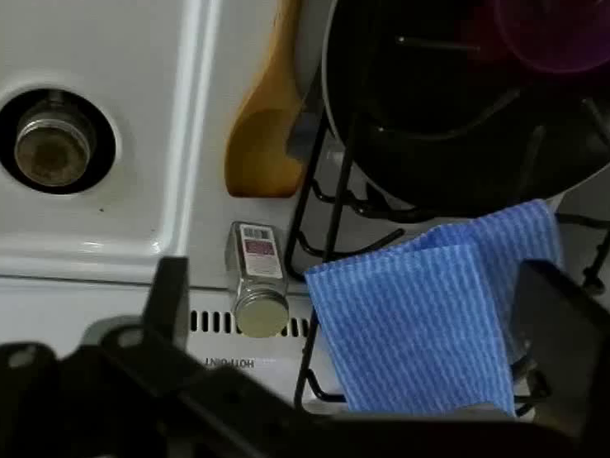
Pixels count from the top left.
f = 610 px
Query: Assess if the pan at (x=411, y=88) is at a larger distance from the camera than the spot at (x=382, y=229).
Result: no
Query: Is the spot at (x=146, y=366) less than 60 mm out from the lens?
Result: no
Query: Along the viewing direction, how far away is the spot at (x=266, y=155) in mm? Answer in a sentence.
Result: Along the camera's viewing axis, the spot at (x=266, y=155) is 496 mm out.
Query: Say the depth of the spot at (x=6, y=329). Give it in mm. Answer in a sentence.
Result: The spot at (x=6, y=329) has a depth from the camera of 514 mm.
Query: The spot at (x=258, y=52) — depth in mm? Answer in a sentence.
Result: Along the camera's viewing axis, the spot at (x=258, y=52) is 455 mm out.
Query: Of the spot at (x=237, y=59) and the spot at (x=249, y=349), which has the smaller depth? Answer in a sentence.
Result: For the spot at (x=237, y=59) versus the spot at (x=249, y=349), closer to the camera is the spot at (x=237, y=59).
